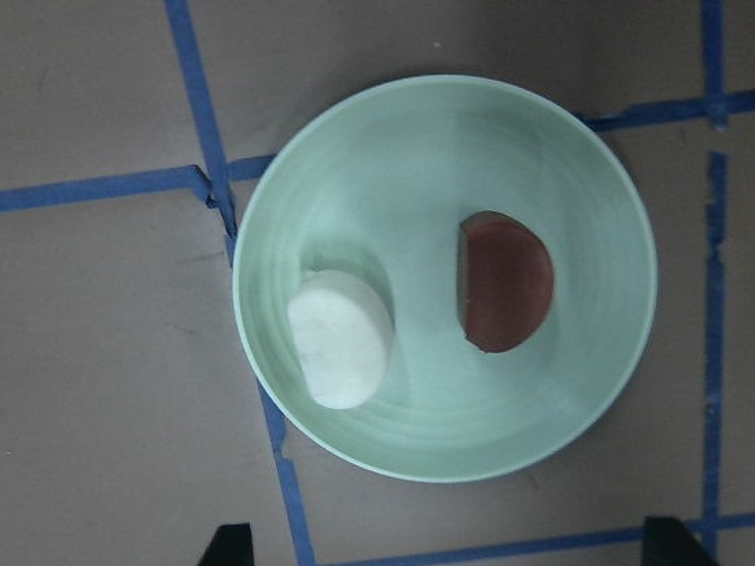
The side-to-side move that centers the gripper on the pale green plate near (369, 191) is 1.0 in left.
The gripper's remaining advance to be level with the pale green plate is 6.0 in.
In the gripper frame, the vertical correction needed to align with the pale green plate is 3.8 in up.
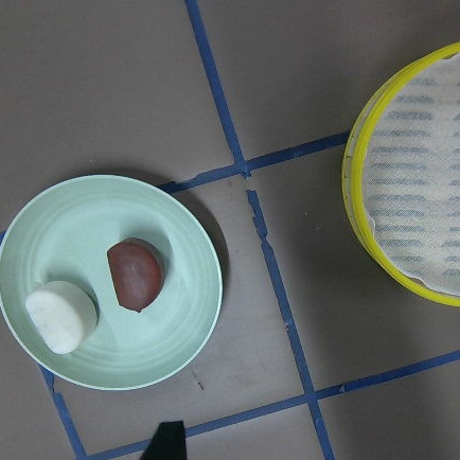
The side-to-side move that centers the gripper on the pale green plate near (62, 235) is 9.0 in left.
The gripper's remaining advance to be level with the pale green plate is 11.7 in.
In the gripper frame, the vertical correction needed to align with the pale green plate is 1.7 in up.
